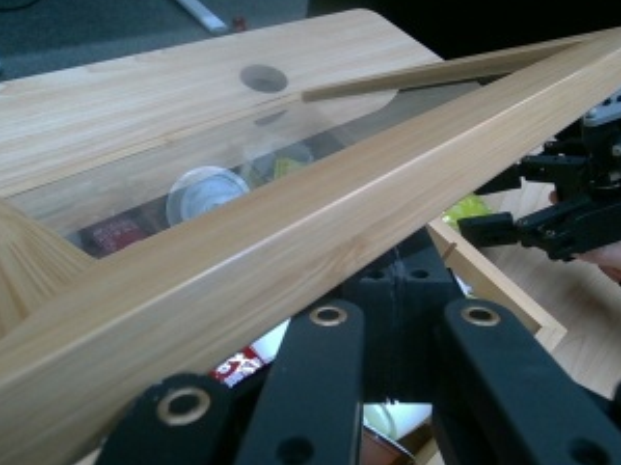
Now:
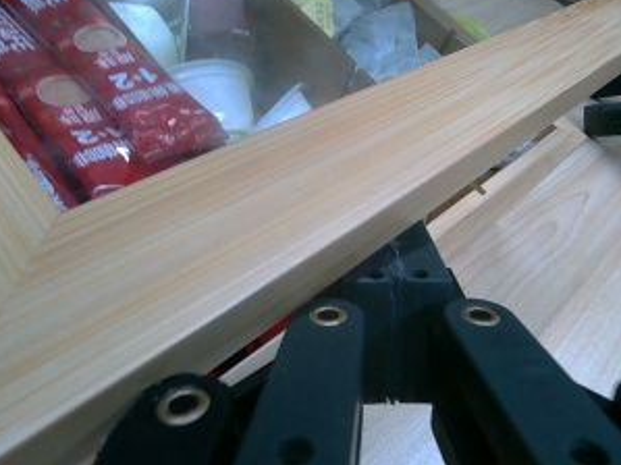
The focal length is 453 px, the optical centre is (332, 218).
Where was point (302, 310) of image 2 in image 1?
on the gripper
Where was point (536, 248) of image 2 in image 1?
hidden
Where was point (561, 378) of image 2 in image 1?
on the gripper
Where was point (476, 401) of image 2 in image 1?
on the gripper
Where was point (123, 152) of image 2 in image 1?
hidden
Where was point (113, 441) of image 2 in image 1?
on the gripper
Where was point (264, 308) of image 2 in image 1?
on the gripper
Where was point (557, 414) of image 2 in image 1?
on the gripper
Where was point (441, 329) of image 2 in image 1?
on the gripper
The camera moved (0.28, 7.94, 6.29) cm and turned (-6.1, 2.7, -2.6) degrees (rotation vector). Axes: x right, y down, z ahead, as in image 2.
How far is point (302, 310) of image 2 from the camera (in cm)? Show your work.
In image 1: it moves with the camera, so can't triangulate
Depth ≈ 7.6 cm
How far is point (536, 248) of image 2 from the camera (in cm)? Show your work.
In image 1: hidden, so can't triangulate
Depth ≈ 26.2 cm
